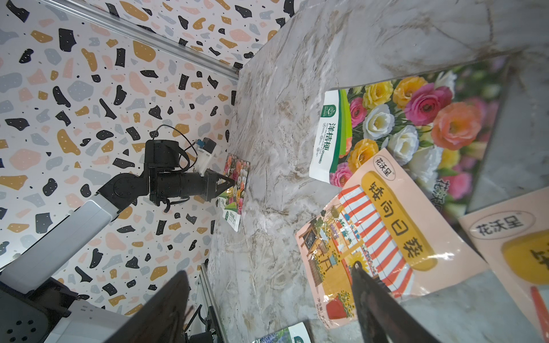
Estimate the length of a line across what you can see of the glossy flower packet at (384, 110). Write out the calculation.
True span: about 17.6 cm
Edge pixels: (326, 92), (487, 143)
Span in the image = sqrt((487 - 326)^2 + (143 - 92)^2) = 169 px
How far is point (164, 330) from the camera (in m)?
0.077
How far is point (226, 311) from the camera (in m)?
0.491
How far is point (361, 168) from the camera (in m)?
0.210
